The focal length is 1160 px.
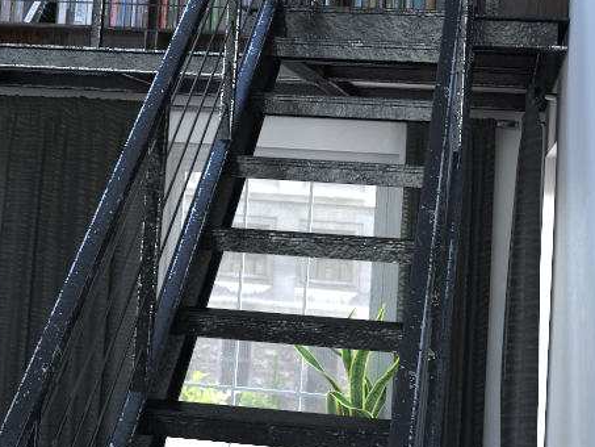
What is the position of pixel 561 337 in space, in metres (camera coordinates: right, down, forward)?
(0.67, 0.28, 2.97)

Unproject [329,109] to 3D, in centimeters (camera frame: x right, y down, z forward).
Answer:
(8, -30, 303)

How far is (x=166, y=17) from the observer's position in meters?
5.31

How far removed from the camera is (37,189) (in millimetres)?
5578

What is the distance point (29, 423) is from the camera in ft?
5.80

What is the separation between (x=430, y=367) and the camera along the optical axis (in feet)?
7.33

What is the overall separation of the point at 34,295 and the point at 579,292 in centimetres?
377

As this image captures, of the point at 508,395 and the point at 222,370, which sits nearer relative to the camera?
the point at 508,395

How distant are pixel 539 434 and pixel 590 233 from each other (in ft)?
9.92

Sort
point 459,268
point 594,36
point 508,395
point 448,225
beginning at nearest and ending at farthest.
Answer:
point 594,36 → point 448,225 → point 508,395 → point 459,268

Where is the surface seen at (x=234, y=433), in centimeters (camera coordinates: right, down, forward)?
(-12, 40, 233)

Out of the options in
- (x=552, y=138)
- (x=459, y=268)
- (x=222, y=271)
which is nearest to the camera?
(x=552, y=138)

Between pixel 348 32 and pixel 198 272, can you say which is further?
pixel 348 32

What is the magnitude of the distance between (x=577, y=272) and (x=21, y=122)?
374 centimetres

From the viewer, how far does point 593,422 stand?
73.9 inches

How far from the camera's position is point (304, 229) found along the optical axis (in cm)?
562

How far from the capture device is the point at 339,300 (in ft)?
18.4

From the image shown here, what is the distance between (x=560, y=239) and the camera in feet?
10.7

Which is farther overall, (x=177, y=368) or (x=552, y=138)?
(x=552, y=138)

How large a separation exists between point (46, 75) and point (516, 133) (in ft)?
7.45

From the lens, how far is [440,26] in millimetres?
3256

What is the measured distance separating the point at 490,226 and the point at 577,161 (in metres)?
2.68

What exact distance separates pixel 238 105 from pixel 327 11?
52 cm
